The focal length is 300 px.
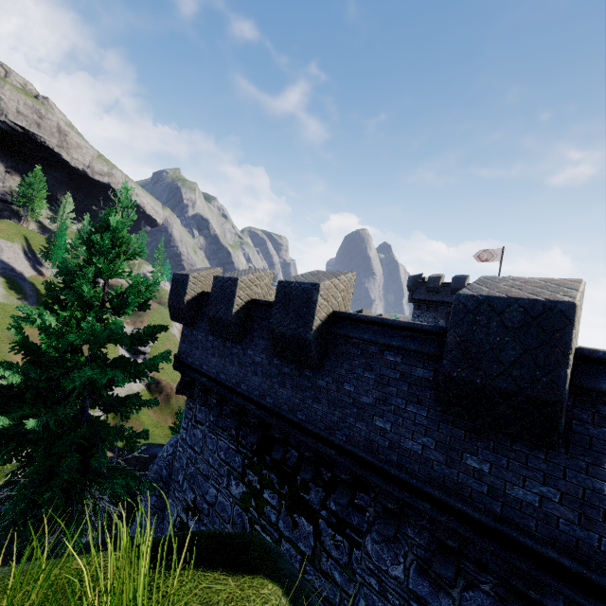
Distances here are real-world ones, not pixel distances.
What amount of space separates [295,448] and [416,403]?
360cm

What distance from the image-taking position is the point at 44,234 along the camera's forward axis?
218 ft

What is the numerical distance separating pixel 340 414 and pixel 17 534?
48.7ft

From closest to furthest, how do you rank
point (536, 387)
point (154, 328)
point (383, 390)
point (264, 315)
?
point (536, 387) < point (383, 390) < point (264, 315) < point (154, 328)

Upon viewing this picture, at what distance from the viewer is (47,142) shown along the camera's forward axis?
2437 inches

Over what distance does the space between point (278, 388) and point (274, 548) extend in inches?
155

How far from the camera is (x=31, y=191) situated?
189ft

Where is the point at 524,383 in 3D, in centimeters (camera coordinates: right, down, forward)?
(271, 99, 372)

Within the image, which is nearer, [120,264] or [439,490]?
[439,490]

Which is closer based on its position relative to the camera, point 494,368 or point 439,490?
point 494,368

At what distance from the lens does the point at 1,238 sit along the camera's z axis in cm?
5125

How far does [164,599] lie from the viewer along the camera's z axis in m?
2.30

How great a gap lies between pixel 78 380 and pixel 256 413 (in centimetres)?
476

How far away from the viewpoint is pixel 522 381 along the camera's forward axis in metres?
3.74

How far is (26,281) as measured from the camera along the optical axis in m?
50.3

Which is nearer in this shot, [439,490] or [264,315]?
[439,490]

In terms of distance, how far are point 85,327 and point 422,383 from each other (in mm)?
8386

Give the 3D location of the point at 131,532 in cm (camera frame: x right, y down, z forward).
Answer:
(-691, 923, 1218)

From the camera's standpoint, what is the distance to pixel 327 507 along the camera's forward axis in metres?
6.53

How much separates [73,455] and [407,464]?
27.2ft

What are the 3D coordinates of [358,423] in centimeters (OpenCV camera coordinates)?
(105, 230, 576)

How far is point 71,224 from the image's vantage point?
68625 mm

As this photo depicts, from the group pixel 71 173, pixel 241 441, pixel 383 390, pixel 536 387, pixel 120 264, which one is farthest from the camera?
pixel 71 173
